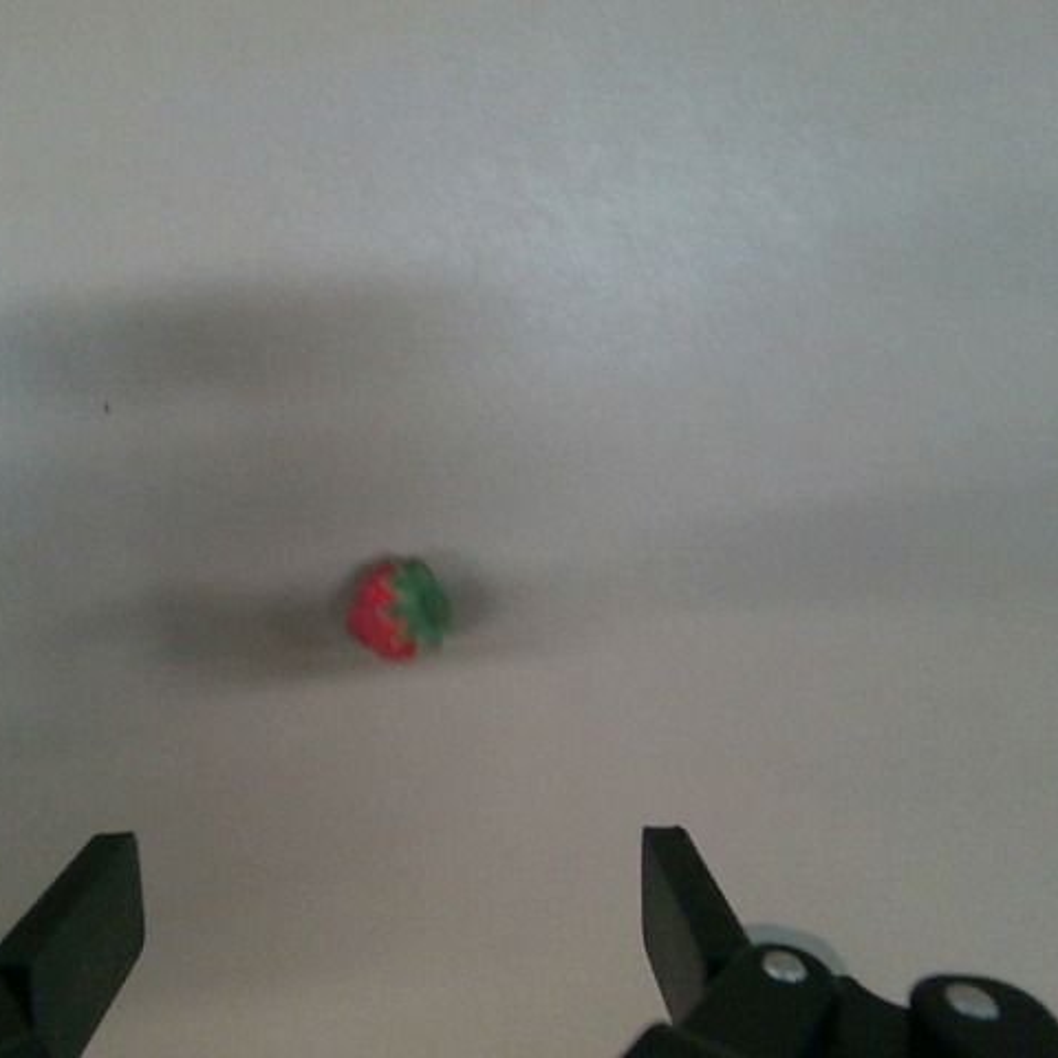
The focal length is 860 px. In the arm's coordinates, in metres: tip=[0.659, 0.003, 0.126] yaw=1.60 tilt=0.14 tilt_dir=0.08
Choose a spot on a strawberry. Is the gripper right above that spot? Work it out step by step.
Strawberry: pixel (402, 611)
Where the gripper would land: (407, 633)
Gap right in the picture ≈ -0.001 m
Gap up in the picture ≈ 0.006 m
Picture right, in the arm's axes = (cos(yaw), sin(yaw)) = (cos(1.60), sin(1.60)) = (-0.029, 1.000)
Picture up, in the arm's axes = (-sin(yaw), cos(yaw)) = (-1.000, -0.029)
Move = gap right × picture right + gap up × picture up = -0.001 × (-0.029, 1.000) + 0.006 × (-1.000, -0.029) = (-0.006, -0.001) m
Target = tip + move = (0.659, 0.003) + (-0.006, -0.001) = (0.653, 0.002) m
Length of the move = √((-0.006)² + (-0.001)²) = 0.006 m
Lined up (within 0.02 m)? 0.006 < 0.02, so yes
